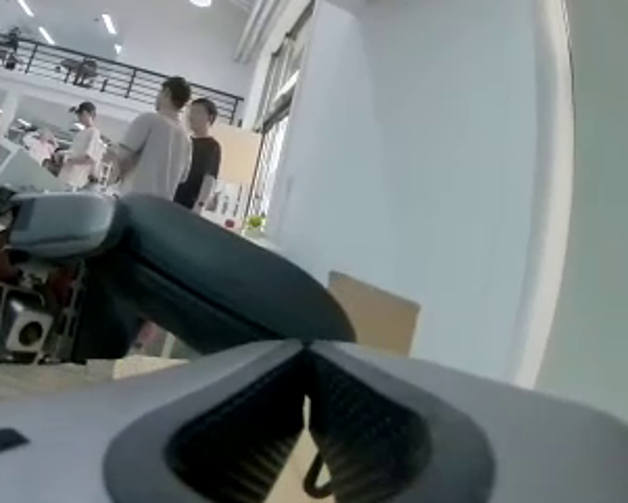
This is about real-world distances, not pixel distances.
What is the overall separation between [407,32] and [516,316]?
1229 millimetres

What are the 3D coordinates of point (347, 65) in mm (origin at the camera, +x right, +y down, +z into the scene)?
(213, -1121, 1683)

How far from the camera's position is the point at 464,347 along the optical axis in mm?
805

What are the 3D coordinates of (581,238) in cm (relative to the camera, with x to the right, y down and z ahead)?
(70.8, 0.0, 70.0)

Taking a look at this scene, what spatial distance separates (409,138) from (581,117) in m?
0.591

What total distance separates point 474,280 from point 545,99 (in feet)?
1.844

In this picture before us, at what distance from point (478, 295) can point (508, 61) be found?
0.665 metres

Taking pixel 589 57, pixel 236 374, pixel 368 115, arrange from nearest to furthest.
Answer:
pixel 236 374, pixel 589 57, pixel 368 115

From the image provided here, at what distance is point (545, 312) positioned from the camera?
2.302 feet

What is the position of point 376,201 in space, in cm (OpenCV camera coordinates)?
(26.1, -20.3, 127.9)

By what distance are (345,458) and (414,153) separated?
3.719 feet

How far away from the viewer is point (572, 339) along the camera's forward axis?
68.7cm

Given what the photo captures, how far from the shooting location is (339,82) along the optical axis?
5.833 ft

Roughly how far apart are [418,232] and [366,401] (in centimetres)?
100.7

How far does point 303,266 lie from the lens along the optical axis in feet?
6.117

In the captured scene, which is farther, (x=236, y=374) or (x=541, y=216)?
(x=541, y=216)

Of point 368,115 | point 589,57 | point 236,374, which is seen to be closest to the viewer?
point 236,374

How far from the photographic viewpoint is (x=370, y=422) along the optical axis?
85 millimetres

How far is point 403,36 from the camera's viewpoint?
117.7cm

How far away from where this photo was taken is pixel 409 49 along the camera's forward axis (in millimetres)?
1138

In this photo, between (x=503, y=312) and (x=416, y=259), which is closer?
(x=503, y=312)

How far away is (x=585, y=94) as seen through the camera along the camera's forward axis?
67.0cm

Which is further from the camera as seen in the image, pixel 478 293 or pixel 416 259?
pixel 416 259
